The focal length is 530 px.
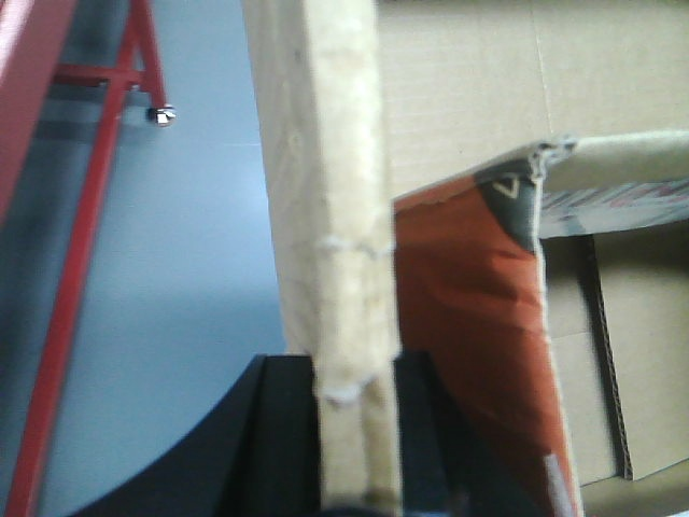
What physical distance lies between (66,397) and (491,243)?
1085 mm

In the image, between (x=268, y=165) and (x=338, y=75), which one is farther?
(x=268, y=165)

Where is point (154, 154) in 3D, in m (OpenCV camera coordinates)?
(-0.360, -0.163, 1.081)

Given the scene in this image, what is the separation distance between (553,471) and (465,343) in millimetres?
43

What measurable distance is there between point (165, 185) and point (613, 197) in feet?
3.204

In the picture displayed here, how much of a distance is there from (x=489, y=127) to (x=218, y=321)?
2.833ft

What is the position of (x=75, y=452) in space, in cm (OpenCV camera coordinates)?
(-46.7, 39.8, 97.7)

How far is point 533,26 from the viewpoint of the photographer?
299mm

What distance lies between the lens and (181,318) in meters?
1.038

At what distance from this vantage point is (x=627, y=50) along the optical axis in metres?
0.311

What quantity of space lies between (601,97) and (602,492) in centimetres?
21.2

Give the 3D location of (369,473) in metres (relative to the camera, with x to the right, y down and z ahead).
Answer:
(0.006, 0.038, 0.085)

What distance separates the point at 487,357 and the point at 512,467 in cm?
3.1

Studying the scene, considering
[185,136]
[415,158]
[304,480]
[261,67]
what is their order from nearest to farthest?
[304,480] → [261,67] → [415,158] → [185,136]

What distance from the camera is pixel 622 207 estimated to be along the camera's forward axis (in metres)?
0.224

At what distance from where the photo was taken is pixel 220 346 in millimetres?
1052

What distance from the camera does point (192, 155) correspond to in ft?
3.557

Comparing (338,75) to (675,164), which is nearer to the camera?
(338,75)

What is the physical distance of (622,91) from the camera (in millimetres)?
307

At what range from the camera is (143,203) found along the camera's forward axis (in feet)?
3.472

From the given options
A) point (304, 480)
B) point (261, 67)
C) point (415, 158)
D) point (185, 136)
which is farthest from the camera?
point (185, 136)

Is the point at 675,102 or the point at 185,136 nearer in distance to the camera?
the point at 675,102

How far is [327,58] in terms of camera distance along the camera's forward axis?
91 mm
